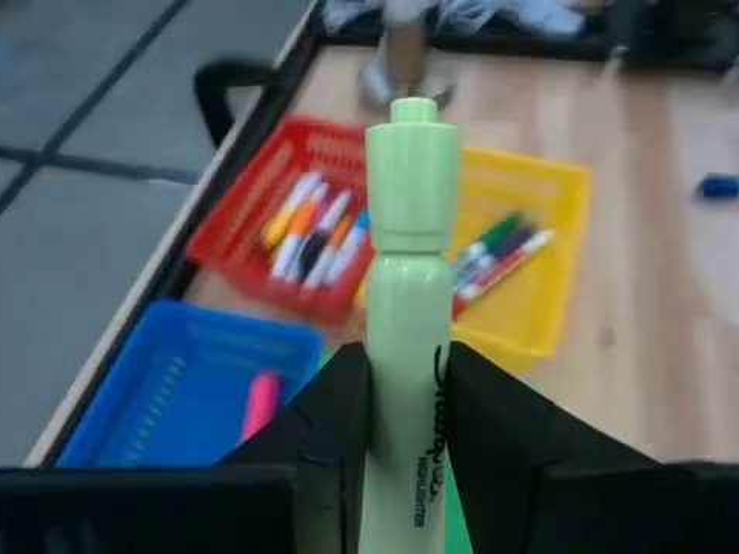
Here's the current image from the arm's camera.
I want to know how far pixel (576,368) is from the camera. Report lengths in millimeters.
319 mm

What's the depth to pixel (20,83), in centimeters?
217.2 cm

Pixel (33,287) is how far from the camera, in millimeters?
1444 mm

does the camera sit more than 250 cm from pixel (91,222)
no

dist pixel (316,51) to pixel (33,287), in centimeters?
131.8 cm

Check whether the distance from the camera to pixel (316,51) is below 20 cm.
no

